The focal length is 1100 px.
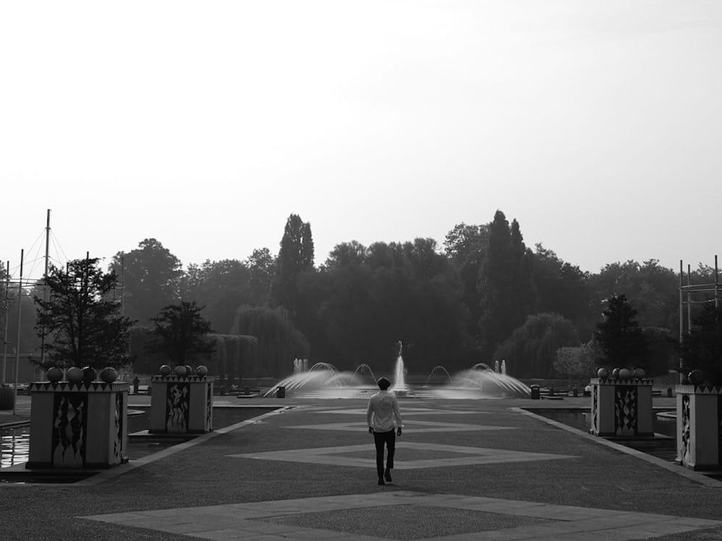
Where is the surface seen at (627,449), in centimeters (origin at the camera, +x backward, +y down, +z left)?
(-2088, 343, -510)

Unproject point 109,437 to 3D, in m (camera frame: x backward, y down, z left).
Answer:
(-16.95, 2.53, 3.81)

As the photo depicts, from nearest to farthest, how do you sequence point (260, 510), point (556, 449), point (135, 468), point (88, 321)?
point (260, 510), point (135, 468), point (556, 449), point (88, 321)

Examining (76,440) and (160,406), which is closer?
(76,440)

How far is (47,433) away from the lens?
1704 cm

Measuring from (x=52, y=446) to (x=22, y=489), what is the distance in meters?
3.21

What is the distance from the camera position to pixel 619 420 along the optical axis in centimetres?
2441

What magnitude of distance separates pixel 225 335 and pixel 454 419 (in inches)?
1470

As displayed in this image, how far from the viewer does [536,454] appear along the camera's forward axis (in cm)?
1943

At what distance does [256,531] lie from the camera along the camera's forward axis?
1023cm

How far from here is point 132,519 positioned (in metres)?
11.1

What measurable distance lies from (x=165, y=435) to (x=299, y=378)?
146 feet

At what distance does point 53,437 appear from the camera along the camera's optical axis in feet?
55.9

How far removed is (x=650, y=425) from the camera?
80.3 feet

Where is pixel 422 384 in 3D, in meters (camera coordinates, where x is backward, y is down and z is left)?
(-72.74, 7.54, -4.10)

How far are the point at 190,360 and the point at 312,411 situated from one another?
5037mm

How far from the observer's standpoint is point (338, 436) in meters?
23.6

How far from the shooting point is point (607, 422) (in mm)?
24442

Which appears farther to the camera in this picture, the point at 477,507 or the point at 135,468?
the point at 135,468

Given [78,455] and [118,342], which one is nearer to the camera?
[78,455]

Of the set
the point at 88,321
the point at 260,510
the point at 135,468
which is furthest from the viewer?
the point at 88,321

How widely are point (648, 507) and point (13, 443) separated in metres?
15.5

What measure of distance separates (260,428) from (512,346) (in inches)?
1990
